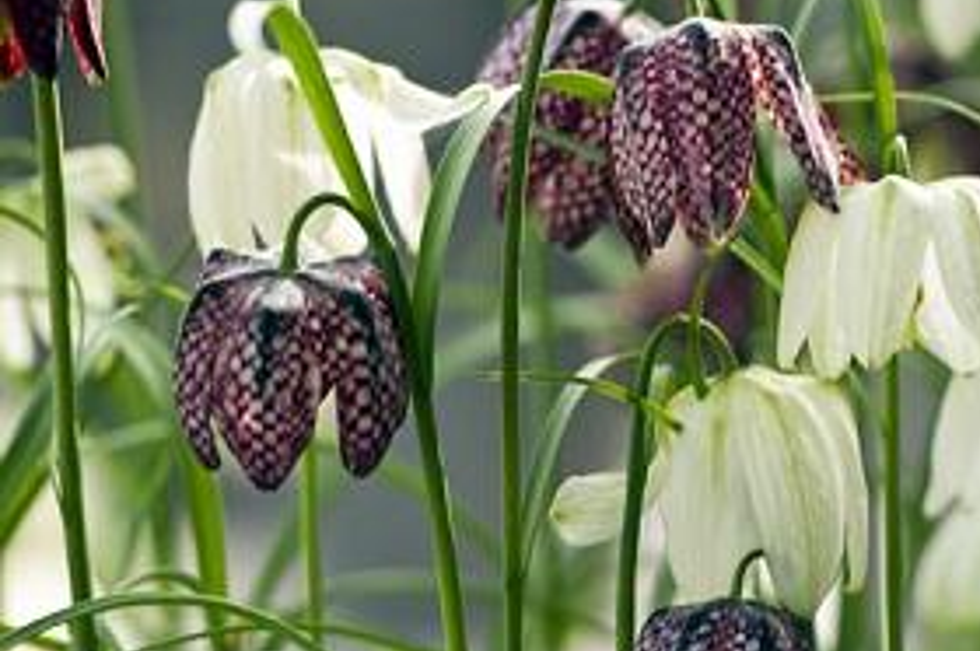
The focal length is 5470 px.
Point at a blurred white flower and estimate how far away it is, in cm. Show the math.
Location: (292, 152)
Edge pixels: (190, 162), (498, 92)
Span in pixels = √((498 - 190)² + (162 - 92)²) = 316 px
Actual span ≈ 4.7 cm
Depth = focal length × actual span / span in pixels = 5470 × 4.7 / 316 = 81.4 cm
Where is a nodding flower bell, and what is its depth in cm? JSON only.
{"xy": [561, 113], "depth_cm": 82.4}
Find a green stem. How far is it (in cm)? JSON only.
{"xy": [516, 362], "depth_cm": 74.8}
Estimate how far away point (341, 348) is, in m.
0.752
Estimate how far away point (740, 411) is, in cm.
77.1
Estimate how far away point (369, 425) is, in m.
0.753
